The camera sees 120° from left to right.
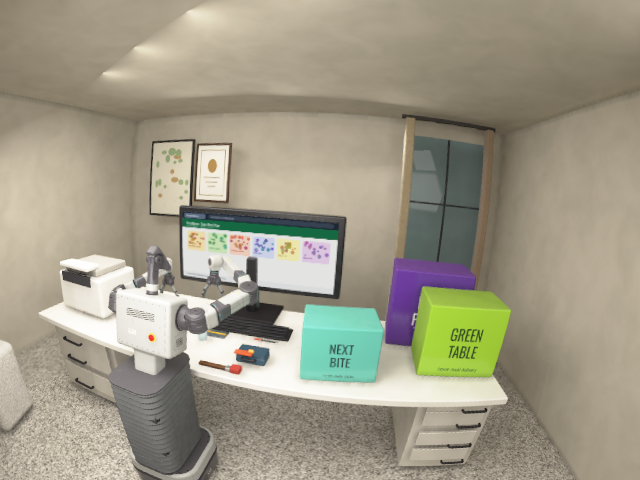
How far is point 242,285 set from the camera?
61.34 inches

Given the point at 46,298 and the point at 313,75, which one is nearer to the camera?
the point at 313,75

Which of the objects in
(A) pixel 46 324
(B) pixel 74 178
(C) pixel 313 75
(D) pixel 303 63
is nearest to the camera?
(D) pixel 303 63

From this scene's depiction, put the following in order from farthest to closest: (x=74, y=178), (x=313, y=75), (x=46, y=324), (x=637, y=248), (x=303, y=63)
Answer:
(x=74, y=178) → (x=46, y=324) → (x=313, y=75) → (x=303, y=63) → (x=637, y=248)

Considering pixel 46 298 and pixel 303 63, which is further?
pixel 46 298

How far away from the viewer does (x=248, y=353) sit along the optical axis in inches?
63.94

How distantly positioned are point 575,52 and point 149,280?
2.542 metres

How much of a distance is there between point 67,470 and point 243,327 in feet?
5.611

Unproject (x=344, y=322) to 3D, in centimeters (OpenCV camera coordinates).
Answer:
(12.8, 43.2, 156.3)

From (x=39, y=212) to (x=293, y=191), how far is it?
10.180ft

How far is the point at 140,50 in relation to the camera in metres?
1.572

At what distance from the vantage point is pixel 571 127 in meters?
1.891

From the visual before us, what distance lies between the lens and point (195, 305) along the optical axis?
94.13 inches

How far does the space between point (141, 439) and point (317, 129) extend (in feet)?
11.542

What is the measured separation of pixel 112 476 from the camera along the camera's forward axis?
1208mm

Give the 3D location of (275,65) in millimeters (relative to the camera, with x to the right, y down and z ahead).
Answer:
(-338, -1325, 2052)

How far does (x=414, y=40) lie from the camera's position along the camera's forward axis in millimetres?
1460

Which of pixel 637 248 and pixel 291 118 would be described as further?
pixel 291 118

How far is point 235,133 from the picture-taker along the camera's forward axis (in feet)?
12.179

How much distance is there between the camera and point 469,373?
156.3 centimetres

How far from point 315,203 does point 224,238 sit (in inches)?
65.33

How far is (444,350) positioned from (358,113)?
2842 millimetres

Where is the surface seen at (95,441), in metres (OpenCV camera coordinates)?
(-1.606, 1.442, 1.433)
